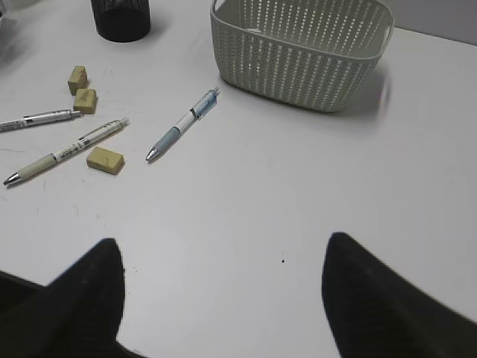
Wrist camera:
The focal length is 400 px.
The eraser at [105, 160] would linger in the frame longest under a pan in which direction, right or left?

left

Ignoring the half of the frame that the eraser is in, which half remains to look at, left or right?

right

